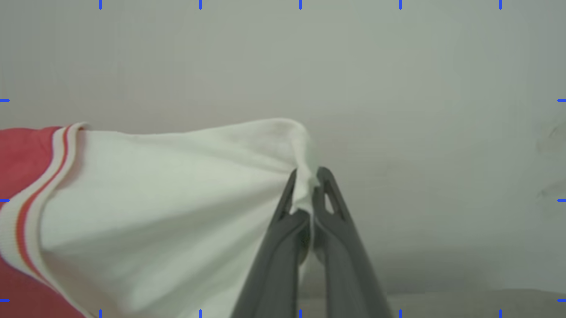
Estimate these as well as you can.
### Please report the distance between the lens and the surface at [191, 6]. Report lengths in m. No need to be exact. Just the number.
0.25

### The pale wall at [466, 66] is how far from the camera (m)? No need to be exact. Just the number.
0.27

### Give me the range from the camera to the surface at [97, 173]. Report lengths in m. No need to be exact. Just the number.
0.19

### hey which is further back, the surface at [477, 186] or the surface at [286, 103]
surface at [477, 186]

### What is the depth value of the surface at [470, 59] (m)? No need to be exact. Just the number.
0.26

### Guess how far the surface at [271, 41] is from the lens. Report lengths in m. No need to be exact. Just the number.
0.26

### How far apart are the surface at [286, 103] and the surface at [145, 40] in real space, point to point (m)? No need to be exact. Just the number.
0.14

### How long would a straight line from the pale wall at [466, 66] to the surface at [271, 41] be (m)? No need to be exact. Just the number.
0.19

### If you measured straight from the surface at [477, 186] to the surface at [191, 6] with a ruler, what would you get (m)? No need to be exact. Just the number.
0.37

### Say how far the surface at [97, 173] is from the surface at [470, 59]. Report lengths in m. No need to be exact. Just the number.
0.32

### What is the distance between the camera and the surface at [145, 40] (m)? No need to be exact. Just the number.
0.26

